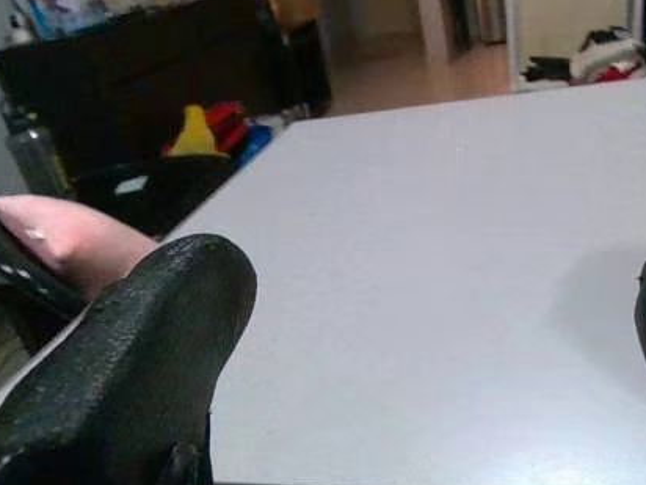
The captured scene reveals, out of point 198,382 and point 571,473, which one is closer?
point 198,382

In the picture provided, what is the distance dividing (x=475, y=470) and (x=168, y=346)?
0.263m

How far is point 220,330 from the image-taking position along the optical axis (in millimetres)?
89

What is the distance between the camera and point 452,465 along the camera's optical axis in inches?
12.19

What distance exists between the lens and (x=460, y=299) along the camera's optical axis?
0.436m

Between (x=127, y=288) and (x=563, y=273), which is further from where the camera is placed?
(x=563, y=273)

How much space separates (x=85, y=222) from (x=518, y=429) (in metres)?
0.718

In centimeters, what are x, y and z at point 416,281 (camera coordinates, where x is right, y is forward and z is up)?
(7.0, 47.2, -2.9)

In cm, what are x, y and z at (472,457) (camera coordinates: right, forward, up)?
(7.4, 31.0, -10.5)

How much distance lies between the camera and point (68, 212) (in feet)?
3.010

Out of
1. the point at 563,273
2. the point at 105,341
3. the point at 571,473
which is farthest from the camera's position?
the point at 563,273

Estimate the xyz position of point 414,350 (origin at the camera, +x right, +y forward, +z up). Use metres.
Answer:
(0.058, 0.398, -0.068)

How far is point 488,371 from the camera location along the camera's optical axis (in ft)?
1.195

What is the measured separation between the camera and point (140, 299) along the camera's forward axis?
7.6 cm

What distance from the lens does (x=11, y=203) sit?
0.951 m

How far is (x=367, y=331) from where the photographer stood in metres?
0.428

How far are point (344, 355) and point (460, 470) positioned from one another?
0.124 m

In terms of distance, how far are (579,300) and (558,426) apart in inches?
4.47

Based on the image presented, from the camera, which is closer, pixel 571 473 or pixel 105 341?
pixel 105 341

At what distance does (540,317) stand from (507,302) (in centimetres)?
2.9

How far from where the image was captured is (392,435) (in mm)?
339

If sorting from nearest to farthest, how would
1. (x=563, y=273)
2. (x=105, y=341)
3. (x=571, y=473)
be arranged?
1. (x=105, y=341)
2. (x=571, y=473)
3. (x=563, y=273)

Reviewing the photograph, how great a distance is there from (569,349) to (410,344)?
9.8 cm
